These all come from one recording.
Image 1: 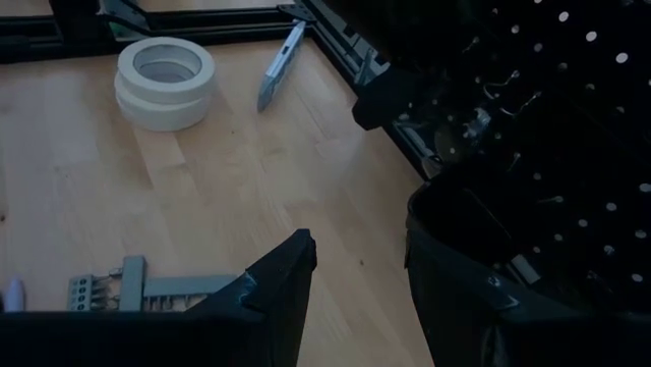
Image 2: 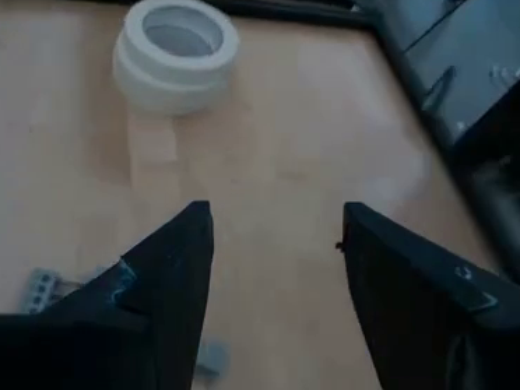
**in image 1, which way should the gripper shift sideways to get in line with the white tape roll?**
left

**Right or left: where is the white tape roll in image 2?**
left

